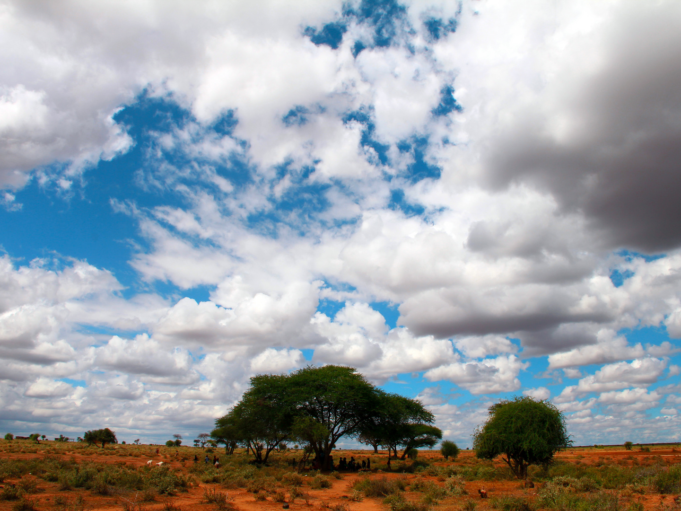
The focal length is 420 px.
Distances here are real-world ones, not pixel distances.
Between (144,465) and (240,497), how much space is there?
2904 centimetres

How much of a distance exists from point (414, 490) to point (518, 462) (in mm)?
8600

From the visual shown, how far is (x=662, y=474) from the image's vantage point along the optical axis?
85.4 feet

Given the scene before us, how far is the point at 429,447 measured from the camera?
6510cm

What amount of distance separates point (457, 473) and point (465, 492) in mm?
14399

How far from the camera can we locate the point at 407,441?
200ft

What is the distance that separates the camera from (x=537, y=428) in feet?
94.8

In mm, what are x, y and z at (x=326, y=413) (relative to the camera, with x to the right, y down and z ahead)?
(-1705, 19585, 50029)

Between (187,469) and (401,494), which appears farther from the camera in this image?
(187,469)

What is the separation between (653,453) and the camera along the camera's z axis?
72808mm

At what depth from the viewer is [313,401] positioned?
4908 centimetres

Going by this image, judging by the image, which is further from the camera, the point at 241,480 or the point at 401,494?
the point at 241,480

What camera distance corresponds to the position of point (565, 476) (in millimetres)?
27178

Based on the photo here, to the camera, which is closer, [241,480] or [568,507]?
[568,507]

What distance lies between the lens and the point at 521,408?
3069 cm

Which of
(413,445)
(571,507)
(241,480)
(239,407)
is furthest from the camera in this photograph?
(413,445)

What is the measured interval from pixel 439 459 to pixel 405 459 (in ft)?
49.6

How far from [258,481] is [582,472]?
80.3 ft

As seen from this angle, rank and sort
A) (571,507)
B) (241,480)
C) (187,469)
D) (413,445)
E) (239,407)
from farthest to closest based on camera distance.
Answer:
(413,445), (239,407), (187,469), (241,480), (571,507)

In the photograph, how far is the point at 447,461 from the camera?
72.1 metres

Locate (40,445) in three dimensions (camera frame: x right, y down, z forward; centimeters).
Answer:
(-5743, 3715, 7924)

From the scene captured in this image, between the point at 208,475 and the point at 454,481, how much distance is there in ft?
61.5

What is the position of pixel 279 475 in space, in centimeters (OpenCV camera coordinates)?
(-510, 1872, 3463)
